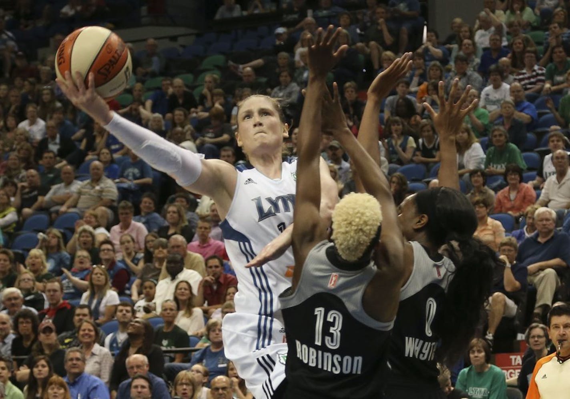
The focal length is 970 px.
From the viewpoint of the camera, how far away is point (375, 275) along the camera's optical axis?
364 centimetres

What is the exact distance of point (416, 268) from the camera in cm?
400

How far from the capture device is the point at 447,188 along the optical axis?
417cm

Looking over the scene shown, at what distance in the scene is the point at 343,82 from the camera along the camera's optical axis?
609 inches

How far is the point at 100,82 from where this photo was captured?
14.6ft

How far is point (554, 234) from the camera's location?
995 cm

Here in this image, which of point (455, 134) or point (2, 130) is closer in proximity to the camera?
point (455, 134)

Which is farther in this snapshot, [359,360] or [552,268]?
[552,268]

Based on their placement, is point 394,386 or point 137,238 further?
point 137,238

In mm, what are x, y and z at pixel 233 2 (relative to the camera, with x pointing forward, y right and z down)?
(20969, -1108, -4247)

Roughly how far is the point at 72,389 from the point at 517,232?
16.3 ft

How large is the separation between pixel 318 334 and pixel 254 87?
1268 centimetres

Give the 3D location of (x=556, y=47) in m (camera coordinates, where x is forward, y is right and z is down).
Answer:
(13.63, 3.80, -2.13)

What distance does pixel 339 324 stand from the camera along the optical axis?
3.66m

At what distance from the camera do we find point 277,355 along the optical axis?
14.3 ft

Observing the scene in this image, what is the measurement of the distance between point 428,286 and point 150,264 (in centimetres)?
826

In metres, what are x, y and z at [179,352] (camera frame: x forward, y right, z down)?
(10.05, -1.09, 1.58)

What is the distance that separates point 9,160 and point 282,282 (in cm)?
1239

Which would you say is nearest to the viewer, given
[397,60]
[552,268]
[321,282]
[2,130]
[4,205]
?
[321,282]

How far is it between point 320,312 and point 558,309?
3.68 m

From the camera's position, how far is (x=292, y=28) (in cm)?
1841

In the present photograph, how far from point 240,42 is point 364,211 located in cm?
1594

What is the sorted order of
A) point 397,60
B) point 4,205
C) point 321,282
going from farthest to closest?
1. point 4,205
2. point 397,60
3. point 321,282
